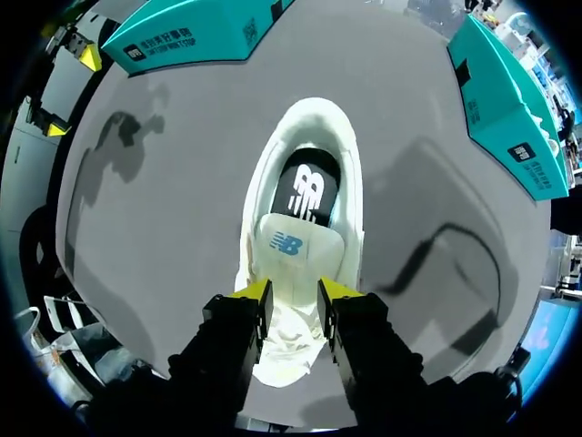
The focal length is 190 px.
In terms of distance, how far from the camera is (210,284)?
0.217 meters

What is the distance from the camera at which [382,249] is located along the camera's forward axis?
20.9 cm

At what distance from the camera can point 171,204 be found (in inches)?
8.97

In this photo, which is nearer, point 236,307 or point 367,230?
point 236,307

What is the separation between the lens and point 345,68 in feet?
0.752

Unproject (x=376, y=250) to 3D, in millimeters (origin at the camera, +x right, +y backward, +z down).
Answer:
(97, -209, 48)

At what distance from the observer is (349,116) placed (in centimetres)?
22.3

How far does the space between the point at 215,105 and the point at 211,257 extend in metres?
0.212

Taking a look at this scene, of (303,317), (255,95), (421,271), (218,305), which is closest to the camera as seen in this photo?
(218,305)

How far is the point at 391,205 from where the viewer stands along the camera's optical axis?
21.2cm

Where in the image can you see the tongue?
[291, 245]

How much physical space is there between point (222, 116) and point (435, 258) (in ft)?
1.147

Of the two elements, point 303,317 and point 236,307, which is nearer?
point 236,307

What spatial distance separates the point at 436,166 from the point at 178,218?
36.3 cm

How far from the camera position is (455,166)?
209 millimetres

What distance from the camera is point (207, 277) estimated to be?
21.8 cm

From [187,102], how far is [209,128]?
3.15 inches

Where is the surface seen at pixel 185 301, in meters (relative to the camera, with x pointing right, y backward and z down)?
(-0.150, -0.217, 0.127)
